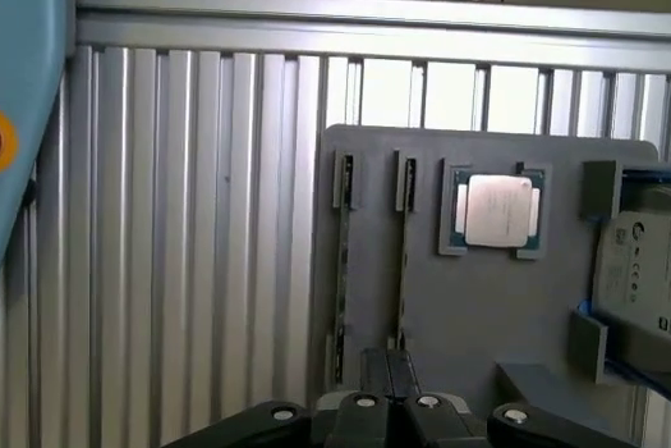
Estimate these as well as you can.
A gripper closing on the square silver processor chip needs an opening of about 43 millimetres.
The camera is separated from the square silver processor chip by 298 millimetres.
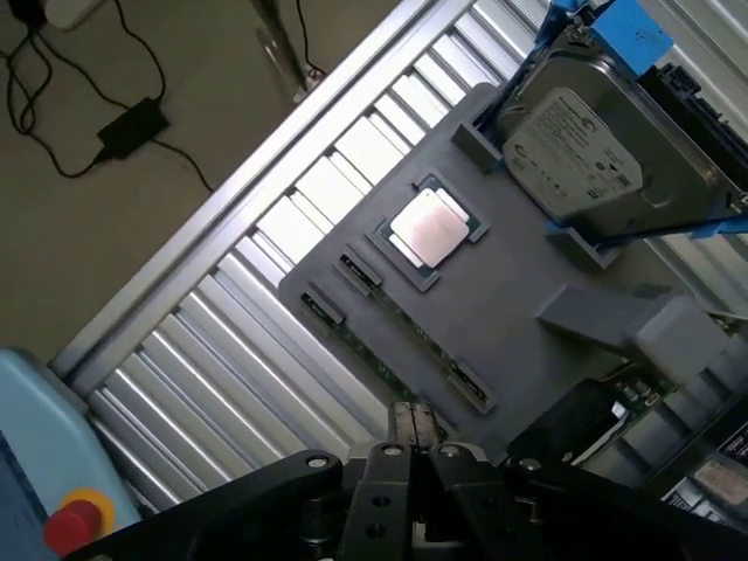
A gripper closing on the square processor needs an opening of about 48 millimetres.
The camera is separated from the square processor by 305 millimetres.
